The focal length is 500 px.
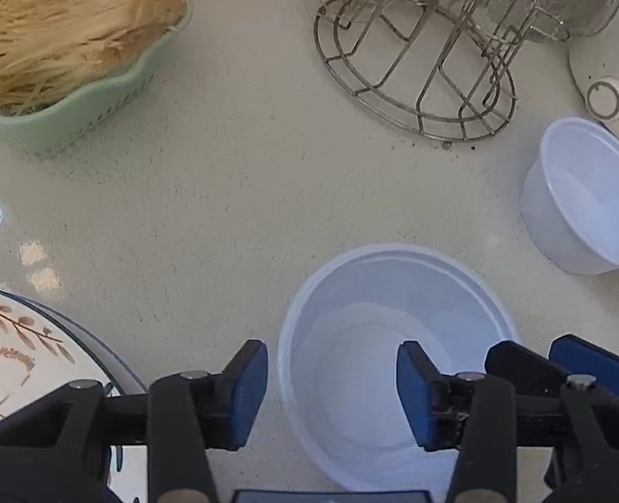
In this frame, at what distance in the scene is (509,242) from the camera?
0.313m

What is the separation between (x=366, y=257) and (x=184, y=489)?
0.166 m

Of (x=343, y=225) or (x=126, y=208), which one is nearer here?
(x=126, y=208)

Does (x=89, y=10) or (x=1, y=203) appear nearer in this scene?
(x=89, y=10)

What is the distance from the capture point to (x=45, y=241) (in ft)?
0.780

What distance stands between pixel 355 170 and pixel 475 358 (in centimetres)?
13.8

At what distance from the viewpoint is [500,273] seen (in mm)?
300

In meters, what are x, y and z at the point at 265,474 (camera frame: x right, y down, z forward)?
(-0.021, 0.103, 0.217)

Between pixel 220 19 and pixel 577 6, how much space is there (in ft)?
1.047

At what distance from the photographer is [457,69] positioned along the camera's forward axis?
37.1cm

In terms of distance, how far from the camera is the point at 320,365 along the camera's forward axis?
0.789 ft

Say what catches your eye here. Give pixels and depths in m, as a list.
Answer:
- large translucent white bowl (374, 324): 0.246 m
- medium bowl (597, 211): 0.349 m

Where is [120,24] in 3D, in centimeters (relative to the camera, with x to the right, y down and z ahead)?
(-8.6, -10.0, 19.9)

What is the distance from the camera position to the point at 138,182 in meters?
0.266

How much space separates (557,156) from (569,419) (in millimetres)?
306

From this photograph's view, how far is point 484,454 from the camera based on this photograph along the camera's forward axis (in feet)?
0.235

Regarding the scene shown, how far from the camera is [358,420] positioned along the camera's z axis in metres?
0.236

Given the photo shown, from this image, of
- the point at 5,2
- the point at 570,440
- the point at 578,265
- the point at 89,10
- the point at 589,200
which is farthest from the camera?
the point at 589,200
